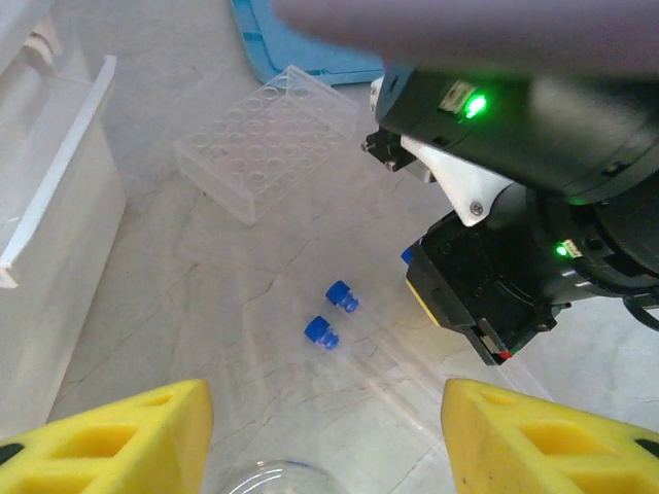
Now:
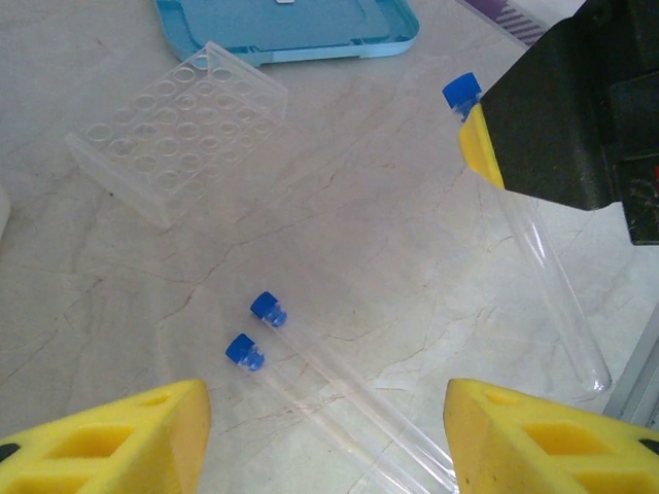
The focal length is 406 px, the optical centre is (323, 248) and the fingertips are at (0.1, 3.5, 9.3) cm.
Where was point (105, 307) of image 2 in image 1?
[200, 288]
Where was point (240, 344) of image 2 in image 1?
[317, 325]
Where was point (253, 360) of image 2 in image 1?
[329, 340]
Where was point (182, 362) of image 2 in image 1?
[265, 339]
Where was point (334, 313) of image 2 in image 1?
[400, 303]
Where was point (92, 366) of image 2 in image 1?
[190, 337]
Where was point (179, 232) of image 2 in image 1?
[262, 227]
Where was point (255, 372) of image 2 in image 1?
[331, 350]
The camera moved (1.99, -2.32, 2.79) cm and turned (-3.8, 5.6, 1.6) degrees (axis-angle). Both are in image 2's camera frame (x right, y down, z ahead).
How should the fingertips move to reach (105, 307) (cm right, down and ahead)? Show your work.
Same point in image 1: (200, 288)
Lens distortion: small
Without the rotation = (200, 288) rotated by (3.8, -5.6, -1.6) degrees = (157, 266)
Shift in x = 157 − 105 = 52 px
Pixels from centre = 157 − 323 = -166 px
Depth = (focal length × move right − pixels from centre × move ahead) / shift = (406 × 1.99 − (-166) × 2.79) / 52 = (807.94 − (-463.14)) / 52 = 1271.08 / 52 = 24.4 cm
Right of the camera = (x − centre x) × depth / focal length = (105 − 323) × 24.4 / 406 = -13.1 cm
Down from the camera = (y − centre y) × depth / focal length = (307 − 248) × 24.4 / 406 = 3.5 cm
Offset = (right, down, depth) − fingertips = (-13.1, 3.5, 24.4) − (0.1, 3.5, 9.3) = (-13.2, 0.0, 15.1) cm
Would the fingertips close on that exact spot? no
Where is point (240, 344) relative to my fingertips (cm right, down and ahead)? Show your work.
Same point in image 1: (317, 325)
Lens distortion: small
Without the rotation = (317, 325) rotated by (3.8, -5.6, -1.6) degrees = (279, 298)
Shift in y = 298 − 344 = -46 px
Pixels from centre = 298 − 248 = 50 px
Depth = (focal length × move down − pixels from centre × move ahead) / shift = (406 × (-2.32) − 50 × 2.79) / (-46) = (-941.92 − 139.5) / (-46) = -1081.42 / (-46) = 23.5 cm
Right of the camera = (x − centre x) × depth / focal length = (240 − 323) × 23.5 / 406 = -4.8 cm
Down from the camera = (y − centre y) × depth / focal length = (344 − 248) × 23.5 / 406 = 5.6 cm
Offset = (right, down, depth) − fingertips = (-4.8, 5.6, 23.5) − (0.1, 3.5, 9.3) = (-4.9, 2.1, 14.2) cm
Would the fingertips close on that exact spot? no
